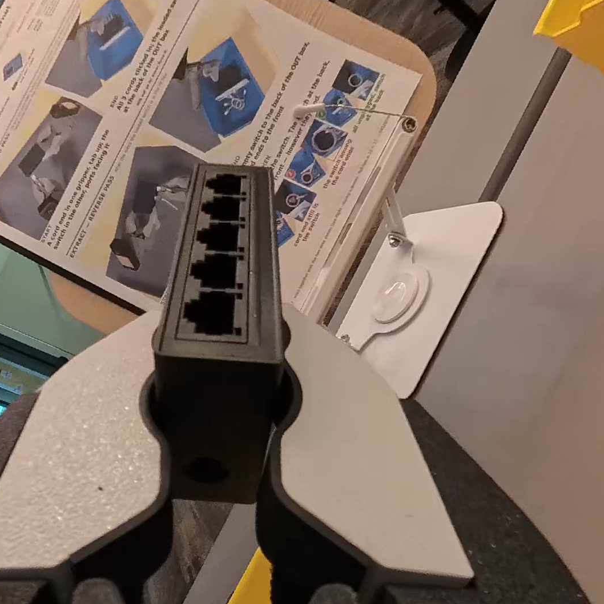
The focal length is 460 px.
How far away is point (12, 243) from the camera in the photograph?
377 millimetres

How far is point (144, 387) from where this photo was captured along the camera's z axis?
0.090m

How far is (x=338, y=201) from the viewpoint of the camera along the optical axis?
408 millimetres

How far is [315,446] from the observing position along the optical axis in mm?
81

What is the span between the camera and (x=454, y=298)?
47.2 cm

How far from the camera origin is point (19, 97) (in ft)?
1.362

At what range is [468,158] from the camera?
22.65 inches

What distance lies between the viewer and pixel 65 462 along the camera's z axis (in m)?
0.069

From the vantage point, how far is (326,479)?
75mm
